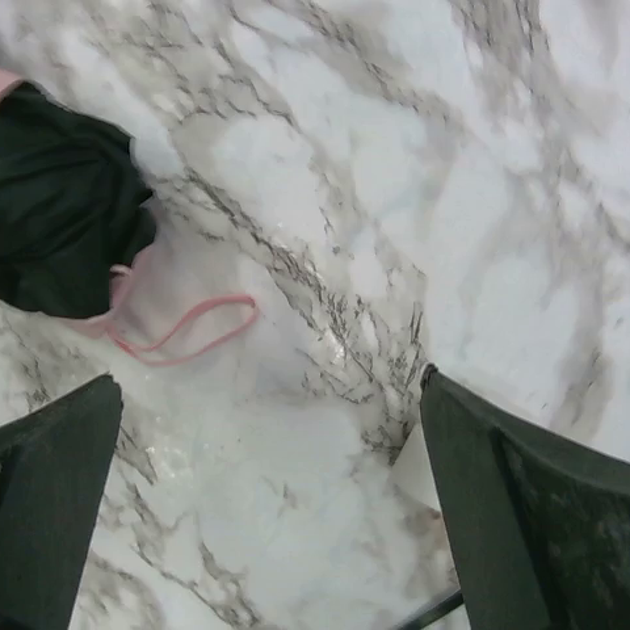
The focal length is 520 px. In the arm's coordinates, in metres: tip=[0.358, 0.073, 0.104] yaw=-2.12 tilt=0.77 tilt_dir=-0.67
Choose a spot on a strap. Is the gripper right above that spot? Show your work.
Strap: pixel (227, 301)
Where the gripper would land: (254, 337)
Error right in the image: about -0.012 m
Error up in the image: about 0.017 m
Image right, in the arm's axes = (cos(yaw), sin(yaw)) = (cos(-2.12), sin(-2.12)) = (-0.522, -0.853)
Image up, in the arm's axes = (-sin(yaw), cos(yaw)) = (0.853, -0.522)
Move = error right * image right + error up * image up = -0.012 * (-0.522, -0.853) + 0.017 * (0.853, -0.522) = (0.021, 0.001) m
Goal = tip + move = (0.358, 0.073) + (0.021, 0.001) = (0.379, 0.074) m
Length of the move = sqrt(0.021^2 + 0.001^2) = 0.021 m
Lined up (within 0.02 m)? 0.021 >= 0.02, so no
